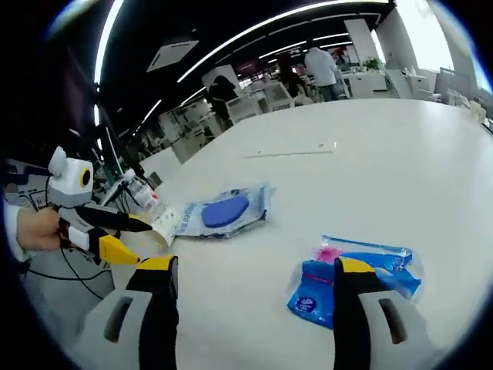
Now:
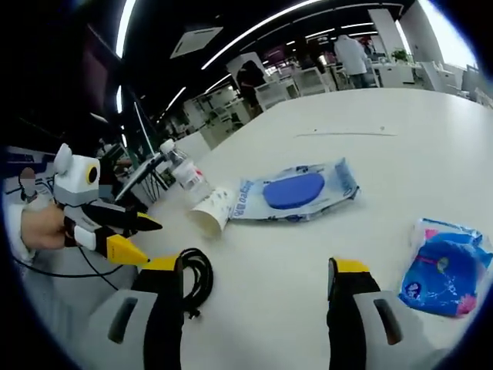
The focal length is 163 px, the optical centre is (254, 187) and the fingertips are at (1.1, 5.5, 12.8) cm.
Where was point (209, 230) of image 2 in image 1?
[162, 244]
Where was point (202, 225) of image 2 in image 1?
[157, 240]
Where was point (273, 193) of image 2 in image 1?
[208, 214]
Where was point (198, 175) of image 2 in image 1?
[154, 198]
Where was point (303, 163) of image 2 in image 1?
[237, 187]
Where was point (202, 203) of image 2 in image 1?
[154, 223]
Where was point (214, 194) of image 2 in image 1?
[163, 215]
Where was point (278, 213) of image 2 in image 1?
[208, 231]
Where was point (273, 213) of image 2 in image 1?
[203, 231]
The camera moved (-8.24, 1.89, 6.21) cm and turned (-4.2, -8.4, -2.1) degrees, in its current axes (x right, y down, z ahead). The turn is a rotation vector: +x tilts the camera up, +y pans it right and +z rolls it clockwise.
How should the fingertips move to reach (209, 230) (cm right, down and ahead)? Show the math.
Same point in image 1: (162, 244)
Lens distortion: too large to triangulate
Depth by eye ≈ 27.5 cm
Right of the camera ≈ -8.0 cm
Down from the camera ≈ 7.5 cm
From the fingertips = (right, down, depth) - fingertips = (-8.0, 7.5, 27.5) - (1.1, 5.5, 12.8) = (-9.1, 2.0, 14.7) cm
Between the fingers? no
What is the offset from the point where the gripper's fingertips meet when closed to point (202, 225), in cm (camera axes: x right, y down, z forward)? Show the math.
Same point in image 1: (157, 240)
Lens distortion: too large to triangulate
Depth by eye ≈ 27.5 cm
Right of the camera ≈ -9.3 cm
Down from the camera ≈ 6.7 cm
From the fingertips = (right, down, depth) - fingertips = (-9.3, 6.7, 27.5) - (1.1, 5.5, 12.8) = (-10.4, 1.2, 14.7) cm
Between the fingers? no
